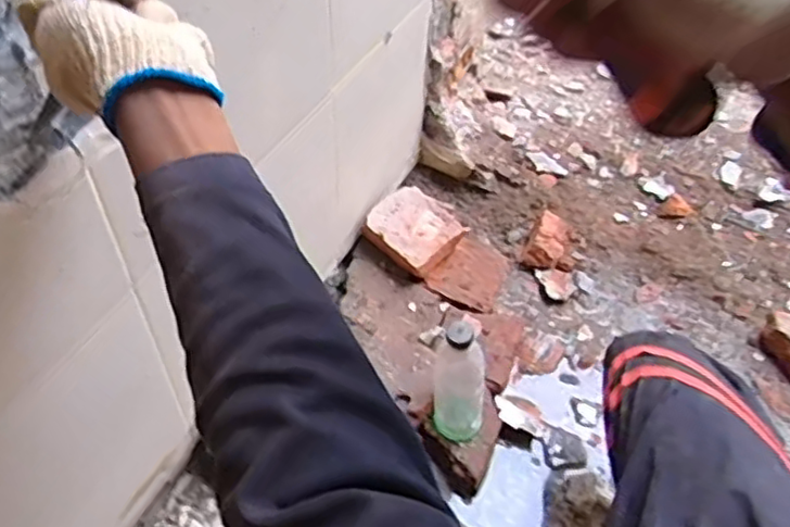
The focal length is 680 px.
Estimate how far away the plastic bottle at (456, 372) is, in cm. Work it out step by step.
Endpoints: (461, 316), (461, 443)
True size ≈ 14.9 cm
Size in pixels = 443 − 316 = 127 px
Depth = focal length × true size / size in pixels = 680 × 14.9 / 127 = 79.8 cm
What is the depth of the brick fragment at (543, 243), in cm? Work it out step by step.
Endpoints: (546, 209), (546, 269)
True size ≈ 9.3 cm
Size in pixels = 269 − 209 = 60 px
Depth = focal length × true size / size in pixels = 680 × 9.3 / 60 = 105.4 cm
